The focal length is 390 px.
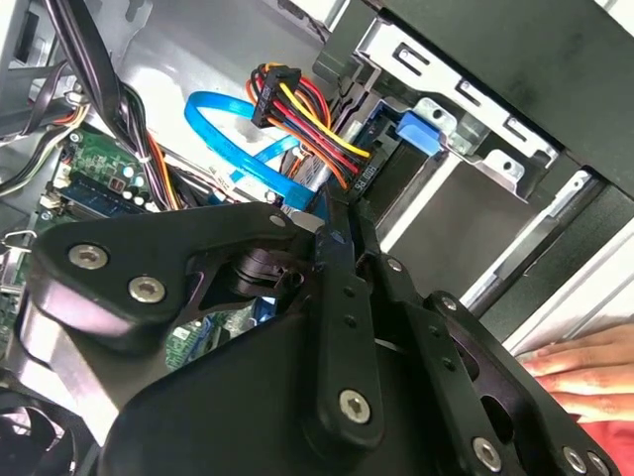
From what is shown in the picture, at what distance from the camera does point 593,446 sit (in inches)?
3.39

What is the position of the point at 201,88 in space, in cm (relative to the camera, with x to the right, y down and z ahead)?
(-8.4, -10.8, 28.8)

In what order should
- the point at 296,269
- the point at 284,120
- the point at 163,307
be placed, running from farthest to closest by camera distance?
the point at 284,120 > the point at 296,269 > the point at 163,307

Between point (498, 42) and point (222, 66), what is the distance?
213 mm

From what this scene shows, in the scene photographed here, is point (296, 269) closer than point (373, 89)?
Yes

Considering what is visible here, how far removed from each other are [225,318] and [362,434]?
0.976ft

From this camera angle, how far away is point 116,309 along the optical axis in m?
0.07

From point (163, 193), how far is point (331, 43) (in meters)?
0.17

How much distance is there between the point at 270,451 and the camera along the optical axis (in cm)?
6.0

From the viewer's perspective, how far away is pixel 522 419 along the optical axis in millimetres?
90

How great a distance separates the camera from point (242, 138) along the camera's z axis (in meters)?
0.30

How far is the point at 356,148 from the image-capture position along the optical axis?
0.15m

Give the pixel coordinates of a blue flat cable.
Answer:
[227, 149]

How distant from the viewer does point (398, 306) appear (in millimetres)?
105

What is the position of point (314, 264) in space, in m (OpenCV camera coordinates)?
(0.000, 0.008, 0.109)

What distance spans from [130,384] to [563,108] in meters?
0.15

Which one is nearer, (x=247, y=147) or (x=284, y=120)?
(x=284, y=120)

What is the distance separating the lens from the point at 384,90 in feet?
0.52
